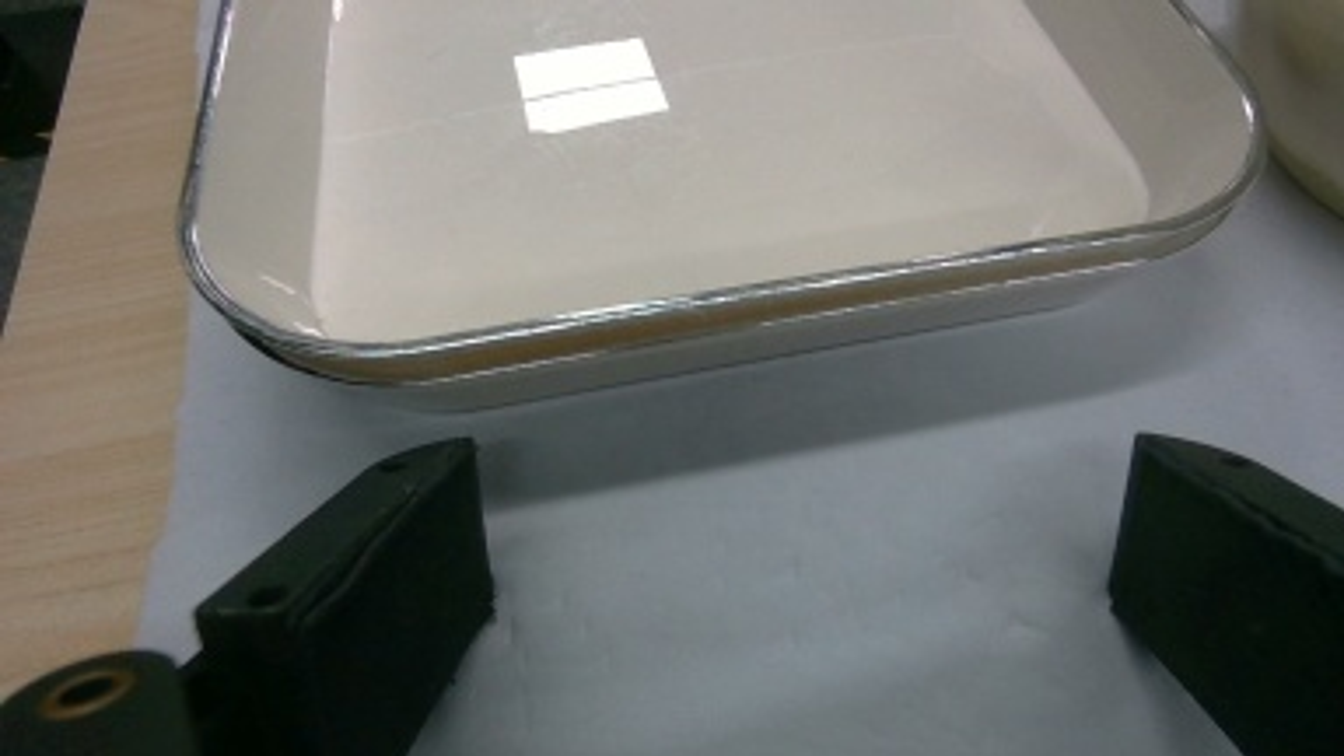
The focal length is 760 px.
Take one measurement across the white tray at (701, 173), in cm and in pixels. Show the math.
Real span ≈ 13.8 cm
Edge pixels: (187, 199), (1237, 199)
Span in pixels = 1237 - 187 = 1050 px
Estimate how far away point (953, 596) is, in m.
0.10
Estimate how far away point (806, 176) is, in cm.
13.6
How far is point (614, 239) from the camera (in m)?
0.13
